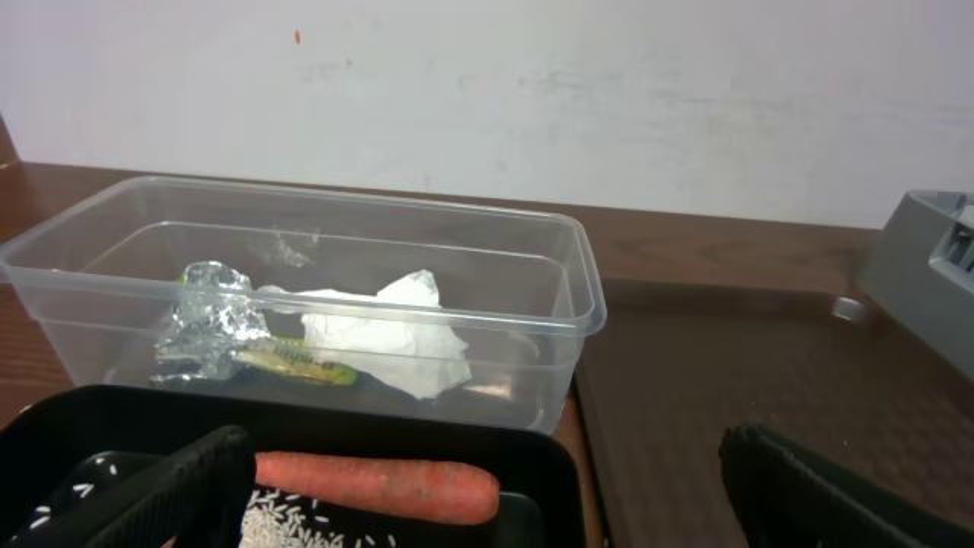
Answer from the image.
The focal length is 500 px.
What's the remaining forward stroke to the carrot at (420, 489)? approximately 10.0 cm
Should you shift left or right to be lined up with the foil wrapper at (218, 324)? left
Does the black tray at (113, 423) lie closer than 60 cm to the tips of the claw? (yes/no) yes
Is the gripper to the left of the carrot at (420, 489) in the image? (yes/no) no
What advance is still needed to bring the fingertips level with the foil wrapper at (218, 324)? approximately 14.8 cm
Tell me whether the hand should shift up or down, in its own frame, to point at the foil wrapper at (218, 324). down
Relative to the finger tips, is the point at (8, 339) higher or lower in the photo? higher
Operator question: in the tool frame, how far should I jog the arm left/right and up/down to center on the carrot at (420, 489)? left: 3.4 cm, down: 12.8 cm
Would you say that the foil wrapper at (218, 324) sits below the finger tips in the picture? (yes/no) no
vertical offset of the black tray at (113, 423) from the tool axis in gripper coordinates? down: 11.6 cm
